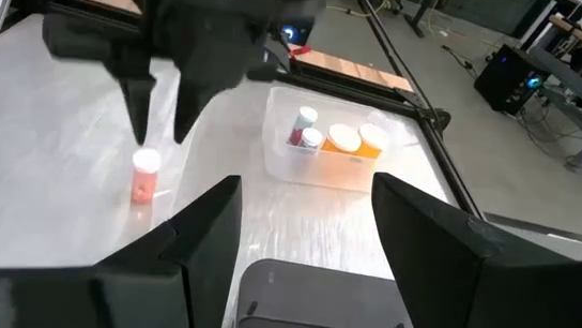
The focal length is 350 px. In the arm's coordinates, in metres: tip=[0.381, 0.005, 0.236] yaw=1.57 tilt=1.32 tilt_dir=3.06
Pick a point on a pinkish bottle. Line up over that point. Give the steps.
Pinkish bottle: pixel (144, 177)
Where the gripper would land: below the picture
Gap right in the picture ≈ -0.088 m
Gap up in the picture ≈ 0.171 m
Picture right, in the arm's axes = (cos(yaw), sin(yaw)) = (cos(1.57), sin(1.57)) = (0.001, 1.000)
Picture up, in the arm's axes = (-sin(yaw), cos(yaw)) = (-1.000, 0.001)
Move = gap right · picture right + gap up · picture up = -0.088 · (0.001, 1.000) + 0.171 · (-1.000, 0.001) = (-0.171, -0.088) m
New position = tip + move = (0.381, 0.005) + (-0.171, -0.088) = (0.210, -0.083) m
Length of the move = √((-0.171)² + (-0.088)²) = 0.192 m
Already lined up (within 0.02 m)? 0.192 ≥ 0.02, so no
